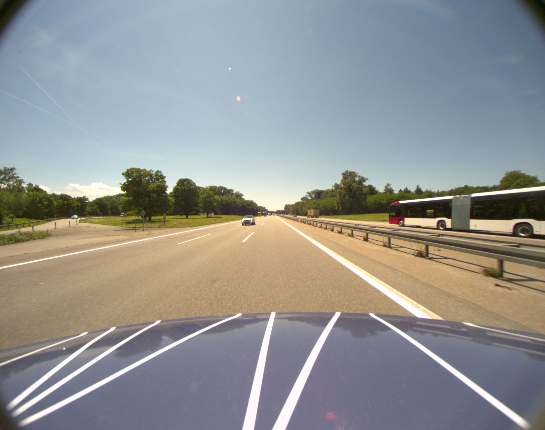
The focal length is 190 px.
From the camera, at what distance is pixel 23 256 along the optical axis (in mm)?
9502

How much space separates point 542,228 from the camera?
11804 millimetres

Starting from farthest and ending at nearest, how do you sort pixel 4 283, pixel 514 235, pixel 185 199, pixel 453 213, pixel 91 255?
pixel 185 199 > pixel 453 213 > pixel 514 235 > pixel 91 255 > pixel 4 283

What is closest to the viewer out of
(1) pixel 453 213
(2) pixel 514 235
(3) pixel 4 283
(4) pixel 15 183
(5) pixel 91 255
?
(3) pixel 4 283

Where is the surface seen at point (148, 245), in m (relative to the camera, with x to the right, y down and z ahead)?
(-7.83, 1.75, 11.99)

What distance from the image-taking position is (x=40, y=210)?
69.0 metres

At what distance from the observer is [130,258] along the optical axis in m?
8.29

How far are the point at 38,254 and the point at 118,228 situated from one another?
21.3 meters

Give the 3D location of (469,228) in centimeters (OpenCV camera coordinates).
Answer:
(1652, 99, 1613)

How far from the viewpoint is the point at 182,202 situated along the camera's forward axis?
76.3 m

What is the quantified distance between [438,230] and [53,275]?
26885mm

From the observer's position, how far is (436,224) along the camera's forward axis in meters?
19.4

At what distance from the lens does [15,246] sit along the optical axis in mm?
12917

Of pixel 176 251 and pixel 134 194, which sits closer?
pixel 176 251

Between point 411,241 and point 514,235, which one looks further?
point 514,235

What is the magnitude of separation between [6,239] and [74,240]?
136 inches

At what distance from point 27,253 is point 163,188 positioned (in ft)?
120

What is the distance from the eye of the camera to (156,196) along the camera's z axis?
42.4 m

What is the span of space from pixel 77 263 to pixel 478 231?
25.6 m

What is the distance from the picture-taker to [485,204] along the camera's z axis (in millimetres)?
15018

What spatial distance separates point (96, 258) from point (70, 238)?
13.4 meters

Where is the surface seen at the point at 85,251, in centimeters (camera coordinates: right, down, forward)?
(-1014, 186, 1030)
